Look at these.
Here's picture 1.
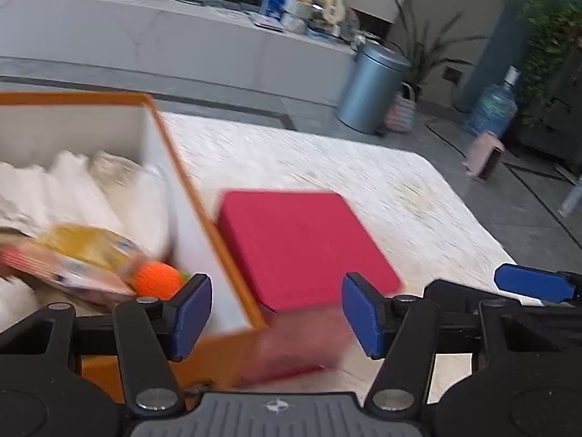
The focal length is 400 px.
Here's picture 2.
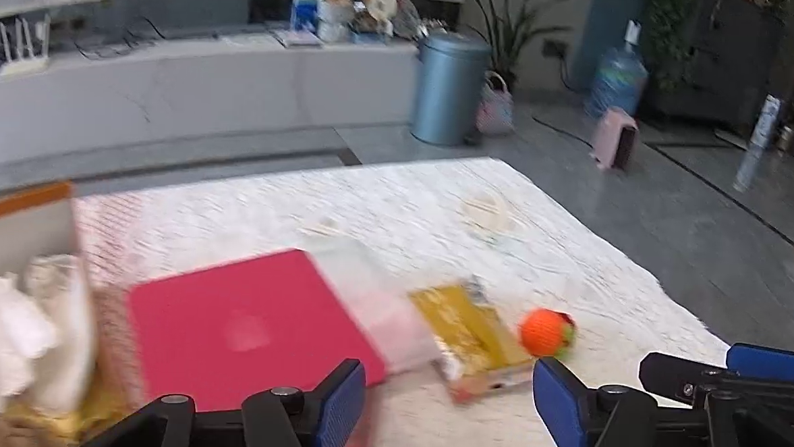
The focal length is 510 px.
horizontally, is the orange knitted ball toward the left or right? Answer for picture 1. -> left
